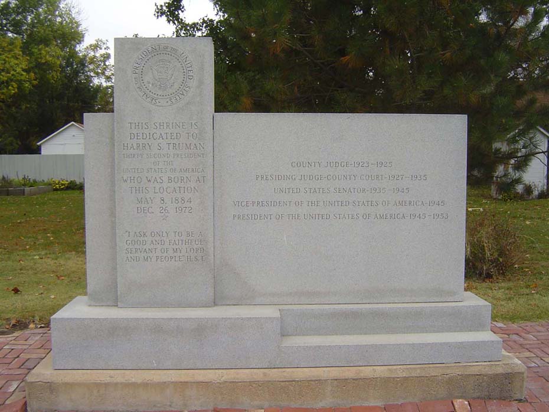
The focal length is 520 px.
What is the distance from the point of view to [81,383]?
360 centimetres

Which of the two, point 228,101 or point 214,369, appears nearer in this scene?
point 214,369

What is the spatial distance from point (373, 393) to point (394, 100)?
451cm

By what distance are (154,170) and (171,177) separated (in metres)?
0.13

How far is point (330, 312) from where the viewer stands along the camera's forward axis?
400 cm

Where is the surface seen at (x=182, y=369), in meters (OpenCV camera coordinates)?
(-0.66, 1.18, 3.78)

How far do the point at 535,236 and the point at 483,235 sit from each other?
3684mm

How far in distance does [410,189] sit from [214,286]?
5.61 feet

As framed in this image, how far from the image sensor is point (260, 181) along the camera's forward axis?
4023 millimetres

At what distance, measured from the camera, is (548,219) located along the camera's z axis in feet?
43.1

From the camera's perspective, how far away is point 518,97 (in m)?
7.32

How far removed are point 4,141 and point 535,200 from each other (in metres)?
36.2

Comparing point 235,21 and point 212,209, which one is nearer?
point 212,209

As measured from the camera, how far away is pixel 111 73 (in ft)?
156

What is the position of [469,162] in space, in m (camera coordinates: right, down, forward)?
(2.85, -0.63, 7.63)

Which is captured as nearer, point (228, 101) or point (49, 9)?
point (228, 101)

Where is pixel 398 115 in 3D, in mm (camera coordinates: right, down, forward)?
(956, -696, 4047)

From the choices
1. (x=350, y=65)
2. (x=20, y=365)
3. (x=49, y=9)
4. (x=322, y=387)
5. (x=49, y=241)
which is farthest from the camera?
(x=49, y=9)

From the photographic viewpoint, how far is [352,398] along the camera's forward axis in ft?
12.2

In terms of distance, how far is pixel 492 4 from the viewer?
6809 millimetres

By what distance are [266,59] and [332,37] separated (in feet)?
3.11

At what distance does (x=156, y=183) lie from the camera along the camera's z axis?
391cm

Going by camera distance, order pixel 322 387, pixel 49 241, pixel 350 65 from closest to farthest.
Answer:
pixel 322 387, pixel 350 65, pixel 49 241
